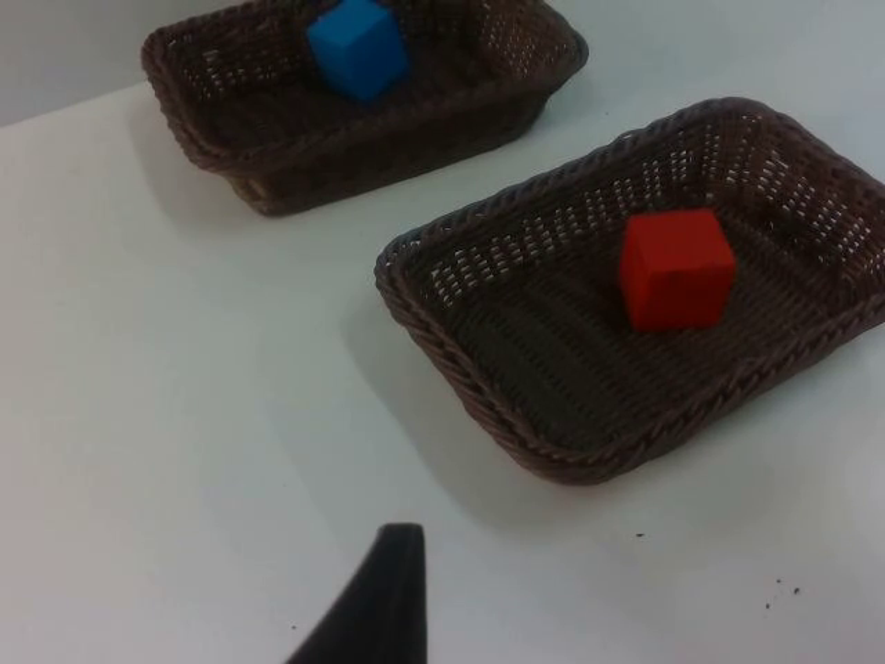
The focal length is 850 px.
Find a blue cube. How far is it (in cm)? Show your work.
Location: (357, 47)
Opposite edges: (320, 68), (399, 29)
Apparent span = sqrt((399 - 320)**2 + (68 - 29)**2) = 88 px
Real span ~ 6.7 cm
Depth = focal length * real span / apparent span = 850 * 6.7 / 88 = 64.7 cm
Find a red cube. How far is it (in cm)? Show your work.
Location: (674, 270)
Opposite edges: (672, 210), (682, 327)
Apparent span = sqrt((682 - 672)**2 + (327 - 210)**2) = 117 px
Real span ~ 6.9 cm
Depth = focal length * real span / apparent span = 850 * 6.9 / 117 = 50.1 cm
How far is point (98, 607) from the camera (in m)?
0.417
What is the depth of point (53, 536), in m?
0.444
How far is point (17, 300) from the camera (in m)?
0.556
